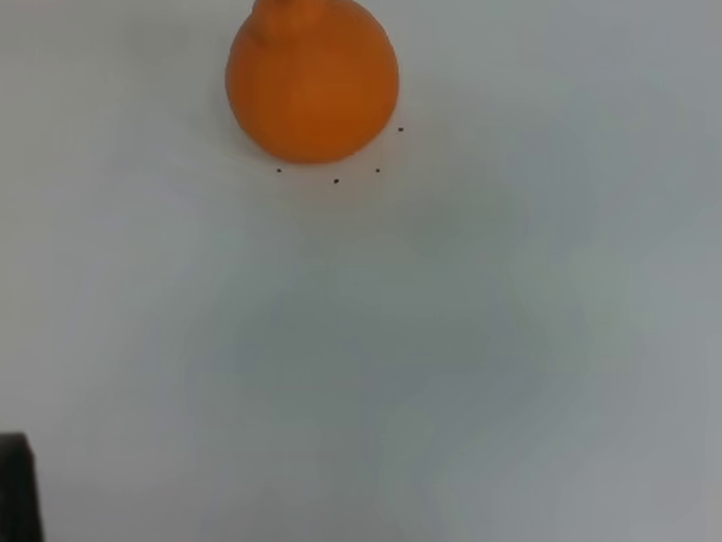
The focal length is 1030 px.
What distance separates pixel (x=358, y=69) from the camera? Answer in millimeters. 465
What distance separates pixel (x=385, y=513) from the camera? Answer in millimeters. 389
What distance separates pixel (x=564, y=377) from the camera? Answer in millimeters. 423
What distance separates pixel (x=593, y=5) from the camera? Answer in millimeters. 575
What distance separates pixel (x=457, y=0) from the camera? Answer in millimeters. 581
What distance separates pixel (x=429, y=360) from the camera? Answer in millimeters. 429
